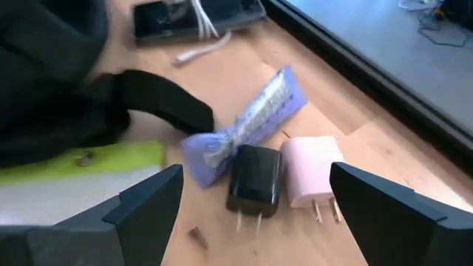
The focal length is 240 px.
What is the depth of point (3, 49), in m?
0.16
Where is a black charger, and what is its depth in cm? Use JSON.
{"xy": [254, 178], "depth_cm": 15.2}
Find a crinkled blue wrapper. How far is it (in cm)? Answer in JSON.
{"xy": [248, 126], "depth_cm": 17.5}
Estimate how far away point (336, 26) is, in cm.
29.0
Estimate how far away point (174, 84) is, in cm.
17.2
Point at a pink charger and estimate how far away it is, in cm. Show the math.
Pixel: (310, 170)
Endpoints: (311, 137), (314, 210)
Apparent size = √((314 − 311)² + (210 − 137)²) = 73 px
Physical size ≈ 5.1 cm
Depth = focal length × physical size ÷ apparent size = 240 × 5.1 ÷ 73 = 16.8 cm
